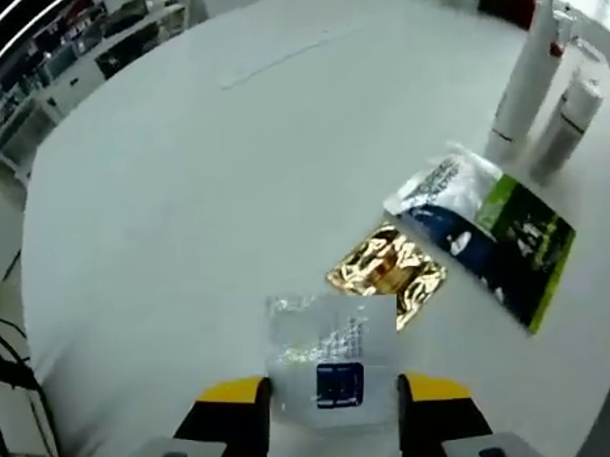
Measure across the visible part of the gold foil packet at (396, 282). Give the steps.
Real span ≈ 6.3 cm
Opposite edges: (355, 249), (422, 304)
Span in the image = sqrt((422 - 355)^2 + (304 - 249)^2) = 87 px
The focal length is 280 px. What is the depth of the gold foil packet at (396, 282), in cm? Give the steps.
Distance from the camera = focal length * real span / span in the image = 280 * 6.3 / 87 = 20.3 cm
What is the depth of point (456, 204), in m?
0.213
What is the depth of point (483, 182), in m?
0.222
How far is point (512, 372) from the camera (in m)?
0.153
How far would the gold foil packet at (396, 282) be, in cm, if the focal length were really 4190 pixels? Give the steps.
Distance from the camera = focal length * real span / span in the image = 4190 * 6.3 / 87 = 303.4 cm
